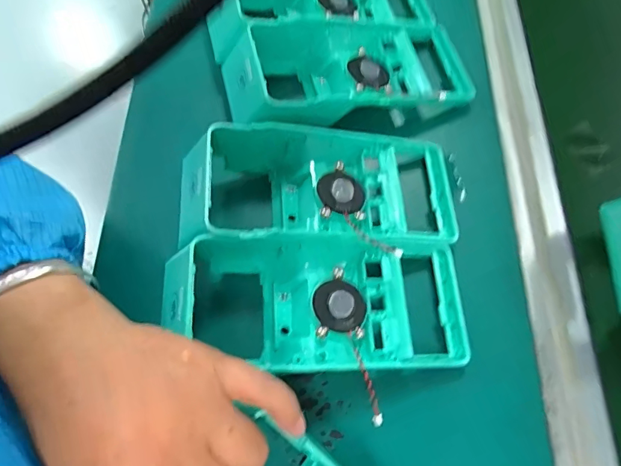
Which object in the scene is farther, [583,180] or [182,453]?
[583,180]

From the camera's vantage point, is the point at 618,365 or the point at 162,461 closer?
the point at 162,461

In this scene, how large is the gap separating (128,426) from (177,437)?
0.069 ft

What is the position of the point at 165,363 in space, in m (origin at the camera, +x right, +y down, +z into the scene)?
(-0.067, 0.060, 0.206)

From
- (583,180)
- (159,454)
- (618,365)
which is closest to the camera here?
(159,454)

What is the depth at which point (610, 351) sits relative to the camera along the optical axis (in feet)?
0.953

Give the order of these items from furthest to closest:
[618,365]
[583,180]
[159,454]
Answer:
[583,180], [618,365], [159,454]

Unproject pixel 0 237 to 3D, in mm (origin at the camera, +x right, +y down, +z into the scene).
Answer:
(-158, 2, 227)

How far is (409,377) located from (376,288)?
0.060m

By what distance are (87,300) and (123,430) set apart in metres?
0.068

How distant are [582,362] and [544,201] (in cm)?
11.7

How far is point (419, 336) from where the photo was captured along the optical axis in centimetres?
29.7

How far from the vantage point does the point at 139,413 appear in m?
0.192

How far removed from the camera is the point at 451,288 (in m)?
0.295

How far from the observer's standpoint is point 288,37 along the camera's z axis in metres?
0.343

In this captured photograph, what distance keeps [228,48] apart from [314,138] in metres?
0.104

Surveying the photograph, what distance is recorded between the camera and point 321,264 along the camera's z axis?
0.951ft

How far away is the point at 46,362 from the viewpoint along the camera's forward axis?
0.653ft

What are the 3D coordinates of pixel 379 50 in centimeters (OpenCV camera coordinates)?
(5.5, -14.6, 35.7)

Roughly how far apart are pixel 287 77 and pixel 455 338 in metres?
0.241

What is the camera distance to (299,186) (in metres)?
0.325

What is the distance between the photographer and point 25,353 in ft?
0.657

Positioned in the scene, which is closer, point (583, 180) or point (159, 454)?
point (159, 454)
